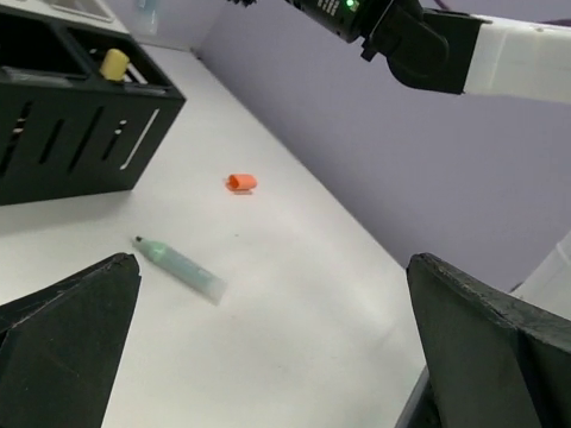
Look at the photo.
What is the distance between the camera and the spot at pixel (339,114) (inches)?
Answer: 34.2 inches
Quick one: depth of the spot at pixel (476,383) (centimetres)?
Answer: 9.9 centimetres
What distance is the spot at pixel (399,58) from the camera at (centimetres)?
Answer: 34.7 centimetres
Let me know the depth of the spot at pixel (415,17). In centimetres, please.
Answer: 33.9 centimetres
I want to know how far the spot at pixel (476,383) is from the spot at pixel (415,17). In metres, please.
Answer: 0.305 metres
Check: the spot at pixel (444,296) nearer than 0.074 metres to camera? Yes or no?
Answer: no
